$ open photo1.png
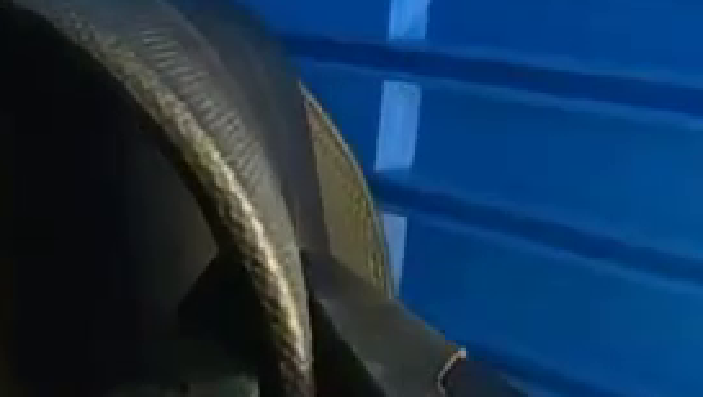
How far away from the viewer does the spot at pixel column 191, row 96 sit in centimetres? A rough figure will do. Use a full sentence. The estimated depth of the spot at pixel column 191, row 96 from the camera is 9 cm.
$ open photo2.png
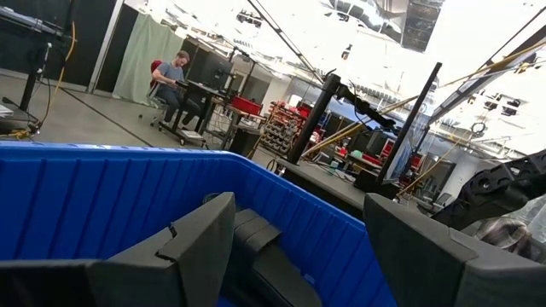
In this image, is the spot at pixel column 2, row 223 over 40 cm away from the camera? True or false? false
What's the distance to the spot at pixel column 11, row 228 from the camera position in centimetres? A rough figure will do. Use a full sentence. In camera coordinates, the spot at pixel column 11, row 228 has a depth of 26 cm.
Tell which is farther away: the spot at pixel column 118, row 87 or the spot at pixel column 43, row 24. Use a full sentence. Of the spot at pixel column 118, row 87 and the spot at pixel column 43, row 24, the one with the larger depth is the spot at pixel column 118, row 87.
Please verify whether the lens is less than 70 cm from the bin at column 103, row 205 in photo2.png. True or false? true
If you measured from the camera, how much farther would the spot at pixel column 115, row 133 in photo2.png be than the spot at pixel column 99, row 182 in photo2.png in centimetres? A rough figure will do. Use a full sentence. Seen from the camera, the spot at pixel column 115, row 133 in photo2.png lies further off than the spot at pixel column 99, row 182 in photo2.png by about 269 cm.
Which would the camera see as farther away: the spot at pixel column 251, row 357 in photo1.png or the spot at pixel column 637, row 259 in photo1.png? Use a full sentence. Between the spot at pixel column 251, row 357 in photo1.png and the spot at pixel column 637, row 259 in photo1.png, the object deeper in the scene is the spot at pixel column 637, row 259 in photo1.png.
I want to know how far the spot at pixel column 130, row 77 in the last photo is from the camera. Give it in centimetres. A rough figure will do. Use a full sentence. The camera sees the spot at pixel column 130, row 77 in the last photo at a depth of 403 cm.
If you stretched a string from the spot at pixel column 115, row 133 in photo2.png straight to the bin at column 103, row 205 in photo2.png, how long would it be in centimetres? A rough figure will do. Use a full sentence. A straight line from the spot at pixel column 115, row 133 in photo2.png to the bin at column 103, row 205 in photo2.png would be 311 cm long.
